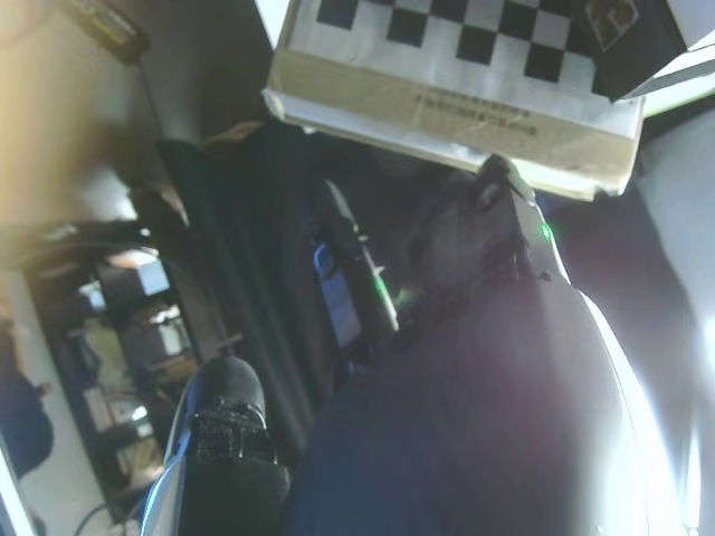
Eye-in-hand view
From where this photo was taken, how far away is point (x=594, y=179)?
I'd estimate 14.4 centimetres.
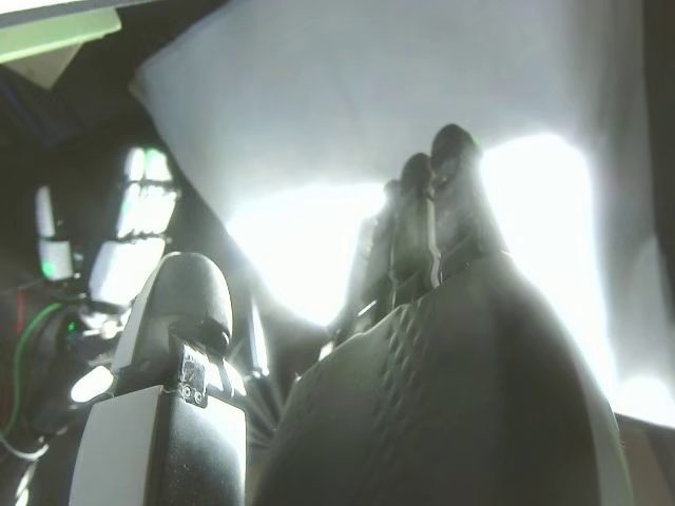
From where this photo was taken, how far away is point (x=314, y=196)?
I'd estimate 41.6 centimetres.
